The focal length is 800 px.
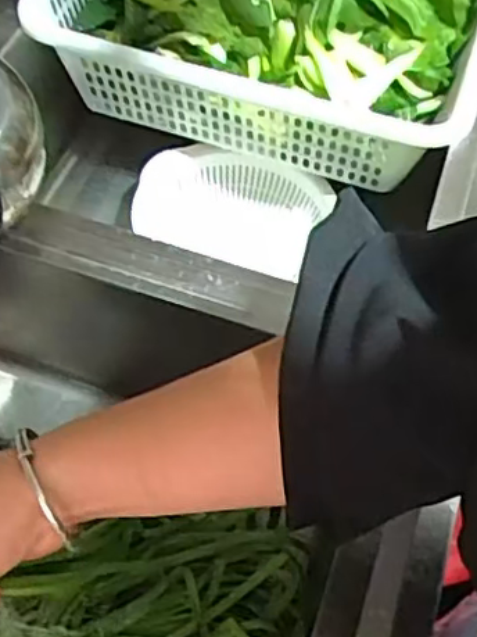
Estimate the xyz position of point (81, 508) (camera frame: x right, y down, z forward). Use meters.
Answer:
(-0.078, 0.094, 0.395)

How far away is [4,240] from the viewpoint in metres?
0.627

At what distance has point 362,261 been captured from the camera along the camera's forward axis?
368 mm

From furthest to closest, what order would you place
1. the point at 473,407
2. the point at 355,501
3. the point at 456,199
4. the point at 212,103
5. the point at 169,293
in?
the point at 212,103
the point at 456,199
the point at 169,293
the point at 355,501
the point at 473,407

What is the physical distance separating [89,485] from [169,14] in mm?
569

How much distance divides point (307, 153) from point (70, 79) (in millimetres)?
264

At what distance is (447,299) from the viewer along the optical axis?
13.32 inches

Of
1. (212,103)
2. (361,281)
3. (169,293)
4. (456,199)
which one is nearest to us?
(361,281)

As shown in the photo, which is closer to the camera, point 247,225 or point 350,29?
point 350,29

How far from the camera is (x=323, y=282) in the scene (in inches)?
14.59

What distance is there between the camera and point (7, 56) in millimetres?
838

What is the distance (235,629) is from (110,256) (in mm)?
287

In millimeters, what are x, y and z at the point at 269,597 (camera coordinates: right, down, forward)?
(22, 197, 560)

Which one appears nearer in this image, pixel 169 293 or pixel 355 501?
pixel 355 501

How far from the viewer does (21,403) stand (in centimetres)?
76.8

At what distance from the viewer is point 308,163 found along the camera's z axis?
32.83 inches

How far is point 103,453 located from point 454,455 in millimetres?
163

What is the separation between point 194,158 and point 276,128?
0.128 metres

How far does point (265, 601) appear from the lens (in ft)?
1.837

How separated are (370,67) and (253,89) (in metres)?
0.139

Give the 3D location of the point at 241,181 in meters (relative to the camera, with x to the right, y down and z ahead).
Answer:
(0.004, -0.156, 0.925)

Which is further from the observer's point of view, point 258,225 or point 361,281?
point 258,225

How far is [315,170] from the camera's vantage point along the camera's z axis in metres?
0.841
